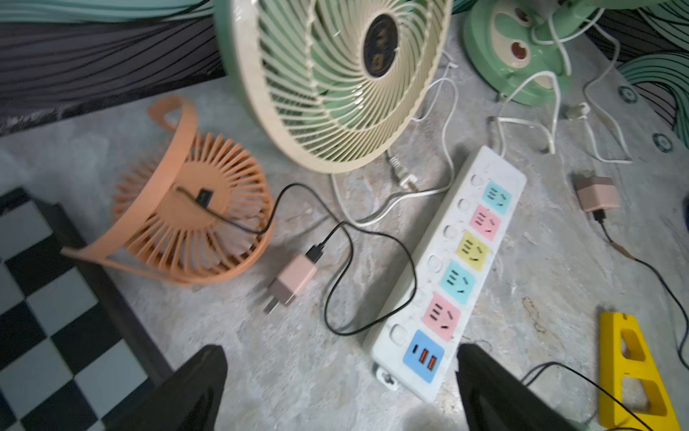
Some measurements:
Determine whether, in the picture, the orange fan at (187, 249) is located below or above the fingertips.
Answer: above
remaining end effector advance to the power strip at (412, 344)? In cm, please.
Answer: 9.6 centimetres
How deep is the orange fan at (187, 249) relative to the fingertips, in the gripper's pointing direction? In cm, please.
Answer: 10.3 centimetres
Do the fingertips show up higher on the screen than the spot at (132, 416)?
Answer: yes
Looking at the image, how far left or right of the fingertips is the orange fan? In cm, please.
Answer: 12.4 centimetres left
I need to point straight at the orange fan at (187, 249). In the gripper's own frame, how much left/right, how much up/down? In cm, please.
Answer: 12.4 centimetres left, 2.1 centimetres down
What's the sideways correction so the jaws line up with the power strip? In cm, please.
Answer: 7.1 centimetres right
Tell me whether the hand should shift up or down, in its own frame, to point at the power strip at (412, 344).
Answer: down
